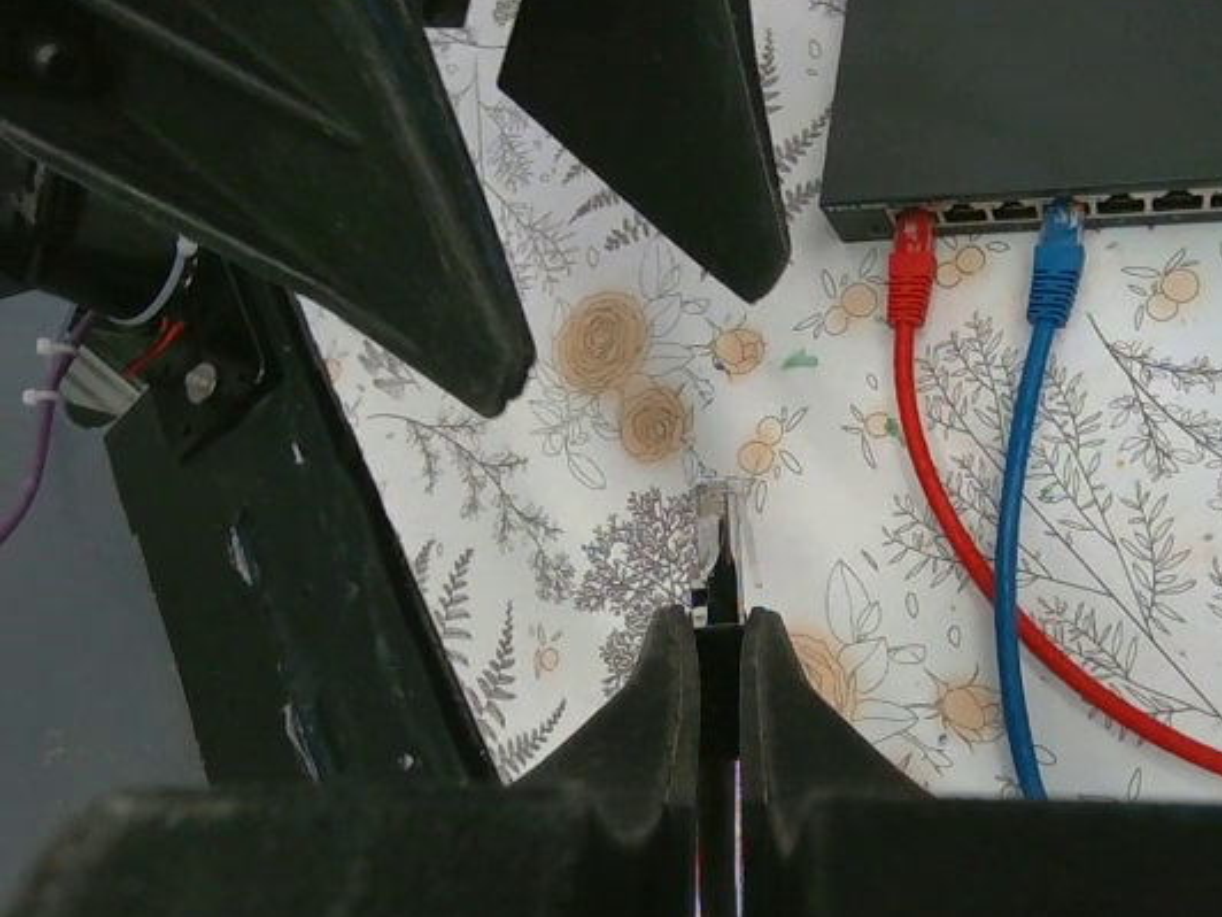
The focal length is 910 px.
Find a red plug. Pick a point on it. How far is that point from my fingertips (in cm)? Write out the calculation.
Where the fingertips would meet: pixel (727, 632), depth ~ 14.9 cm
Red plug: pixel (910, 265), depth ~ 27.2 cm
Forward = object depth - fingertip depth = 27.2 - 14.9 = 12.3 cm
Right of the fingertips ~ 5.4 cm
Down from the fingertips ~ -9.5 cm
Total distance = sqrt(forward**2 + right**2 + down**2) = sqrt(12.3**2 + 5.4**2 + (-9.5)**2) = 16.5 cm
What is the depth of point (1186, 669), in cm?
23.6
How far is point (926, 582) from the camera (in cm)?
26.8
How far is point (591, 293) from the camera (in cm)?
34.0
